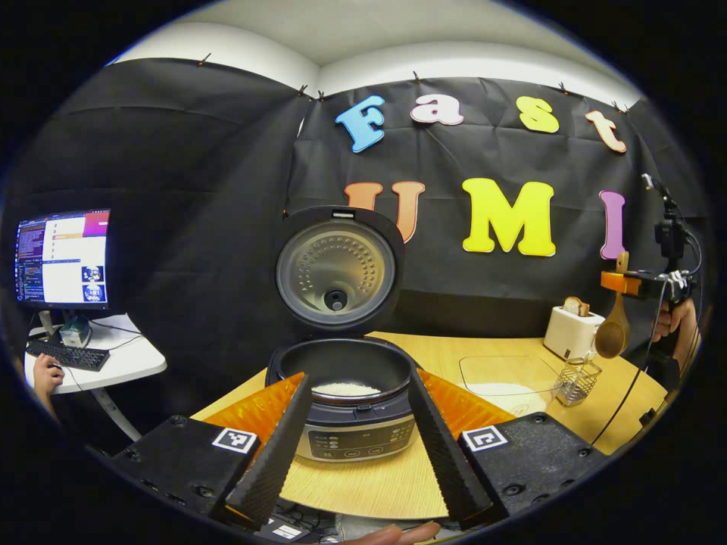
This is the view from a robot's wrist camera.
Need depth of the rice cooker near (354, 424) from the camera. Answer: About 0.188 metres.
Need depth of the spot at (241, 371) from the camera. Answer: About 0.848 metres.
Need depth of the spot at (277, 331) from the camera. Answer: About 0.982 metres.
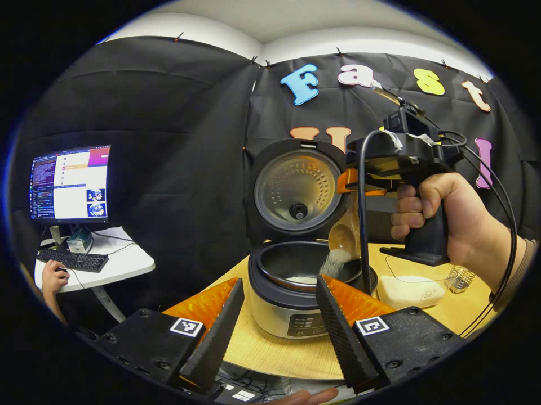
Need depth of the rice cooker near (289, 304) from the camera. Answer: About 0.187 metres.
Need depth of the spot at (301, 103) from the camera. Answer: About 0.851 metres.
Need depth of the dark inner pot near (284, 263) from the camera. Answer: About 0.343 metres.
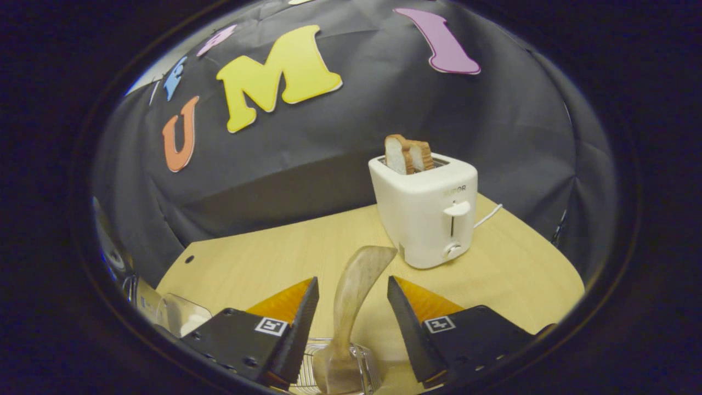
Need depth of the spot at (454, 296) from the camera. Answer: About 0.186 metres.
Need depth of the toaster near (425, 211) from the camera. Answer: About 0.201 metres.
Need depth of the spot at (423, 89) from the camera. Answer: About 0.286 metres.
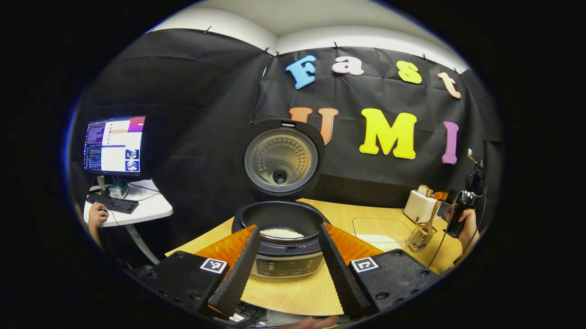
Need depth of the black rice cooker near (284, 264) from the camera. Answer: About 0.188 metres.
Need depth of the spot at (354, 138) from the camera. Answer: About 0.743 metres.
Need depth of the spot at (193, 91) from the camera. Answer: About 0.602 metres.
